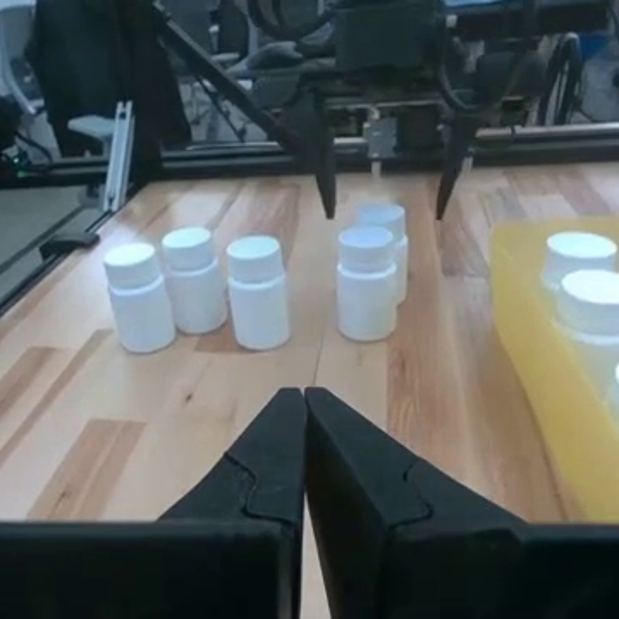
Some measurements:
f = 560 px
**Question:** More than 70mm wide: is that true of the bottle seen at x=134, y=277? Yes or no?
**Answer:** No.

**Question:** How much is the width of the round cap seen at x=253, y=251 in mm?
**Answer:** Probably around 33mm.

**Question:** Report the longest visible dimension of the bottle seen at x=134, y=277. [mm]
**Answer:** That's around 77mm.

